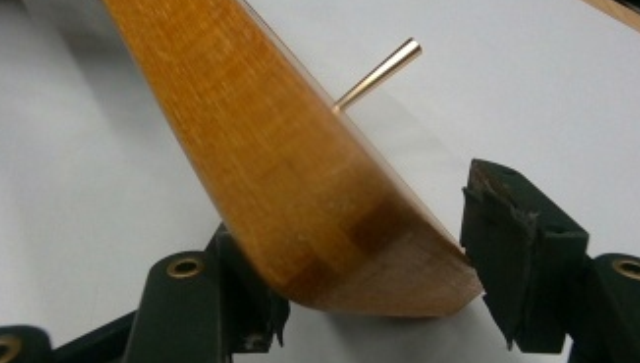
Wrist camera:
**The block at column 260, row 118 — depth, in centimeters? Reply in plain English.**
From the lens, the block at column 260, row 118 is about 6.5cm away.

**Point column 448, row 20 — depth, in centimeters? Reply in plain English.**
From the lens, point column 448, row 20 is about 28.6cm away.

**Point column 203, row 89 — depth, in centimeters? Reply in plain English.**
From the lens, point column 203, row 89 is about 7.0cm away.

**Point column 224, row 305 — depth, in centimeters? Reply in plain English.**
From the lens, point column 224, row 305 is about 6.8cm away.

